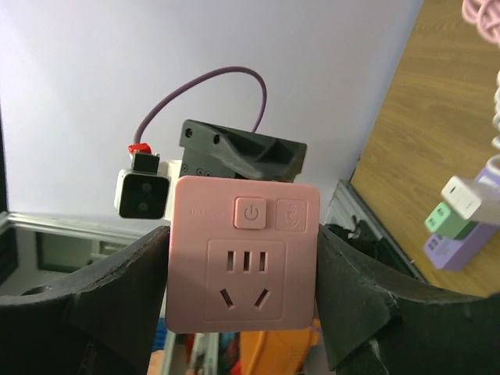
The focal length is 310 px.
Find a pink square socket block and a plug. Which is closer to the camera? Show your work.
Pink square socket block: at (242, 261), depth: about 11.9 cm
Plug: at (443, 222), depth: about 39.9 cm
Compare the depths: 11.9 < 39.9
Closer: pink square socket block
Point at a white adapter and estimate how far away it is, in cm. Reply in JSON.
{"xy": [474, 199], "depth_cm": 34.9}
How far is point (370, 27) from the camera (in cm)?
72.6
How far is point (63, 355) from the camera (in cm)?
6.6
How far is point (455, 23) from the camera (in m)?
0.542
